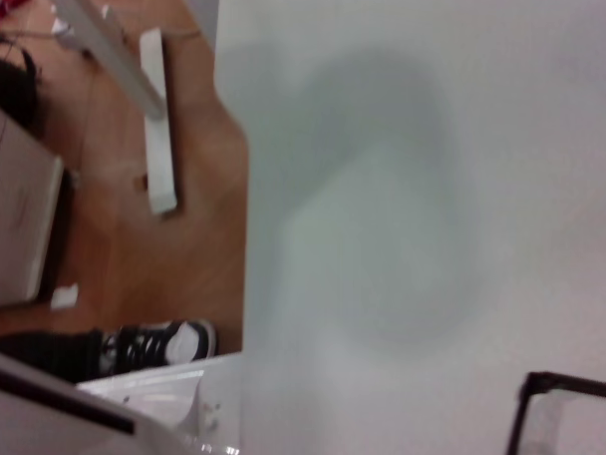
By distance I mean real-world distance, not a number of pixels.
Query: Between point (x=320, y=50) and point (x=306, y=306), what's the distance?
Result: That's roughly 0.165m.
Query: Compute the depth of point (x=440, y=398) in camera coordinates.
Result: About 0.262m.
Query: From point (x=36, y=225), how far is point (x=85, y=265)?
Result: Best guess: 0.103m.
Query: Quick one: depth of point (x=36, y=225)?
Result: Roughly 1.018m from the viewpoint.
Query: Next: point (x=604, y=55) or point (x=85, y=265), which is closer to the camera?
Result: Point (x=604, y=55) is closer.
